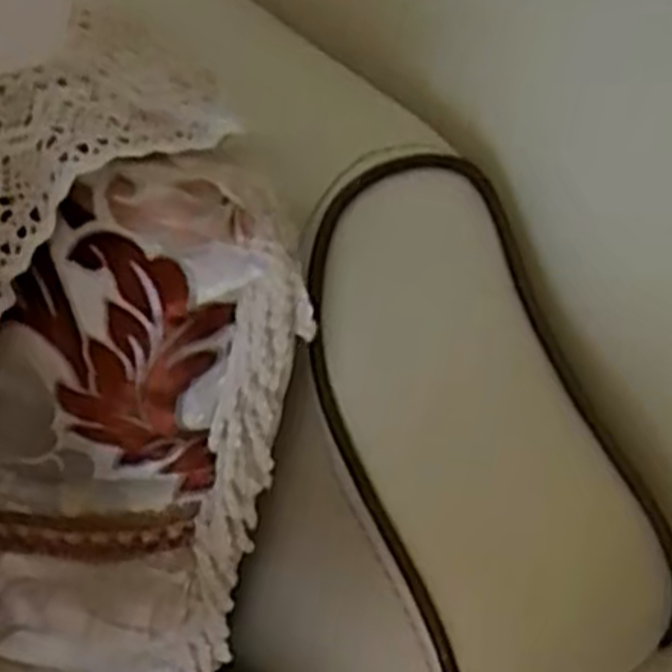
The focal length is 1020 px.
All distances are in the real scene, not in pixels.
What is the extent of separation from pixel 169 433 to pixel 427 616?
181mm

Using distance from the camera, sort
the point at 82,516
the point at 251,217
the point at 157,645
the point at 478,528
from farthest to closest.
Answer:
1. the point at 478,528
2. the point at 157,645
3. the point at 82,516
4. the point at 251,217

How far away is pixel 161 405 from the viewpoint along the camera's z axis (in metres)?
0.443

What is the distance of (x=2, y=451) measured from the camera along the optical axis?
463 mm

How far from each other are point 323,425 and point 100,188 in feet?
0.743

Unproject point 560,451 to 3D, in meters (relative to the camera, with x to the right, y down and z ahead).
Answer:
(0.138, 0.072, 0.638)

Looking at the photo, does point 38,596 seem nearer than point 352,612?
Yes

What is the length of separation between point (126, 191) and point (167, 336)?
0.059 meters

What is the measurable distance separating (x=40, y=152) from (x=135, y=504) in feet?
0.567

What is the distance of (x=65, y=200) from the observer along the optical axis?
0.403 metres

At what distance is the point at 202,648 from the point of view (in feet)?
1.823

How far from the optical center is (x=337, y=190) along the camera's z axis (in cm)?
64.4

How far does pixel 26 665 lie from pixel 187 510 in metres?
0.147

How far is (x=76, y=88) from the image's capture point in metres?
0.434

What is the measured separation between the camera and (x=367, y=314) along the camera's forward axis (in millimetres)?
684

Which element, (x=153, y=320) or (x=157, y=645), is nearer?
(x=153, y=320)

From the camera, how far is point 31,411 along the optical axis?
1.457 feet

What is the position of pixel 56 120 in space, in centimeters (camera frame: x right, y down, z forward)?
(-11.3, -8.7, 41.8)

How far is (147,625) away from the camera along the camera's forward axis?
529mm

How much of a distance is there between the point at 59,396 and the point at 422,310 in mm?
292

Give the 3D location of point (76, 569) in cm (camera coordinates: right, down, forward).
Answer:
(-13.2, 11.9, 50.7)

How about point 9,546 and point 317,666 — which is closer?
point 9,546

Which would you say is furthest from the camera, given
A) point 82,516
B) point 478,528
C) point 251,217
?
point 478,528
